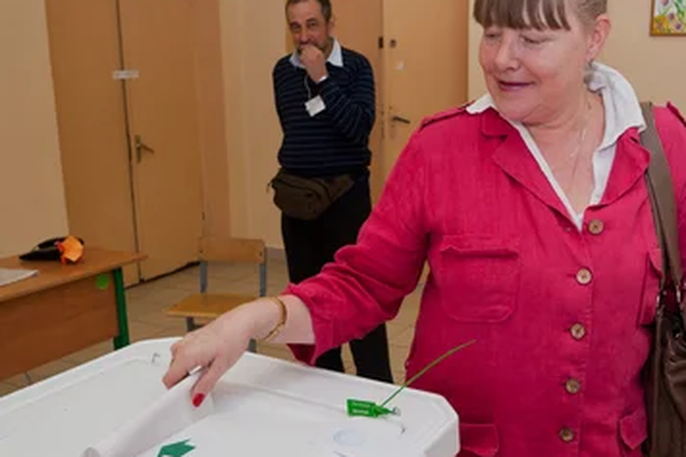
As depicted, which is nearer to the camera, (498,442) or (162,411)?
(162,411)

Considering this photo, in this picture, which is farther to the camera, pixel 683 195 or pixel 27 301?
pixel 27 301

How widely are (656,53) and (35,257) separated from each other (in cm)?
320

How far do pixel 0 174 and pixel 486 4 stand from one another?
3597 mm

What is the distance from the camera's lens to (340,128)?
3.00 metres

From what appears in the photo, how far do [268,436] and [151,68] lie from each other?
4.56 m

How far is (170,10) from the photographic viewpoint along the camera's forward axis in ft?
17.1

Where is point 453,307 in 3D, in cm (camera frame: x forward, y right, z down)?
(107, 16, 11)

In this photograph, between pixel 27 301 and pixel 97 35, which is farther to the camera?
pixel 97 35

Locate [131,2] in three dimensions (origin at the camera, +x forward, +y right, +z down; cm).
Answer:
(490, -129, -139)

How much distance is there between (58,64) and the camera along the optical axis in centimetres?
450

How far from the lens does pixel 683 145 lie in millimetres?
1063

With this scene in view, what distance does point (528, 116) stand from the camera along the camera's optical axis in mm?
1043

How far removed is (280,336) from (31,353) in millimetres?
1961

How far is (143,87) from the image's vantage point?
5.04 metres

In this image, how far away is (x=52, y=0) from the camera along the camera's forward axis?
4.42 m

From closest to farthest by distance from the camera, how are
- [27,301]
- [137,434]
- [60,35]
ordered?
[137,434] < [27,301] < [60,35]

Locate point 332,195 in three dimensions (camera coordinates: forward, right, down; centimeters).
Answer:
(299, -4, -13)

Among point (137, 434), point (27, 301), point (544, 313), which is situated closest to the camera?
point (137, 434)

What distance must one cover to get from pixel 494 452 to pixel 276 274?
14.4 feet

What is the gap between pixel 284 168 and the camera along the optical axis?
3.15 metres

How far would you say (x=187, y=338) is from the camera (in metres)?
0.97

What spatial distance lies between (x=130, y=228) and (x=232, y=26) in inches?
61.4
